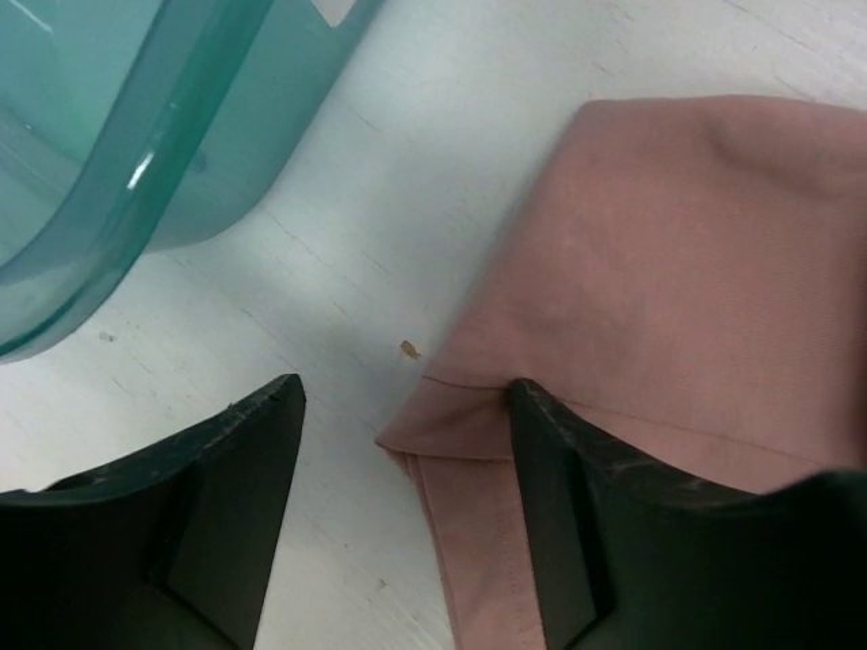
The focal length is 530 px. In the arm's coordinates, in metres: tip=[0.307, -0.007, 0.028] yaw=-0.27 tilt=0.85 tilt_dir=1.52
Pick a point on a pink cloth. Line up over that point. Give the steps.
Pink cloth: pixel (675, 285)
Where the gripper would land: (414, 383)
Gap right in the picture ≈ 0.072 m
Gap up in the picture ≈ 0.028 m
Picture right, in the arm's axes = (cos(yaw), sin(yaw)) = (cos(-0.27), sin(-0.27)) = (0.964, -0.267)
Picture up, in the arm's axes = (-sin(yaw), cos(yaw)) = (0.267, 0.964)
Move = gap right × picture right + gap up × picture up = 0.072 × (0.964, -0.267) + 0.028 × (0.267, 0.964) = (0.077, 0.008) m
New position = tip + move = (0.307, -0.007) + (0.077, 0.008) = (0.384, 0.001) m
Length of the move = √(0.077² + 0.008²) = 0.077 m
Lined up before the move (within 0.02 m)? 0.077 ≥ 0.02, so no
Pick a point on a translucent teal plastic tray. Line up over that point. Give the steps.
Translucent teal plastic tray: pixel (155, 115)
Where the gripper would land: (414, 383)
Gap right in the picture ≈ -0.020 m
Gap up in the picture ≈ 0.055 m
Picture right, in the arm's axes = (cos(yaw), sin(yaw)) = (cos(-0.27), sin(-0.27)) = (0.964, -0.267)
Picture up, in the arm's axes = (-sin(yaw), cos(yaw)) = (0.267, 0.964)
Move = gap right × picture right + gap up × picture up = -0.020 × (0.964, -0.267) + 0.055 × (0.267, 0.964) = (-0.005, 0.058) m
New position = tip + move = (0.307, -0.007) + (-0.005, 0.058) = (0.302, 0.051) m
Length of the move = √((-0.005)² + 0.058²) = 0.058 m
Lined up before the move (within 0.02 m)? 0.058 ≥ 0.02, so no
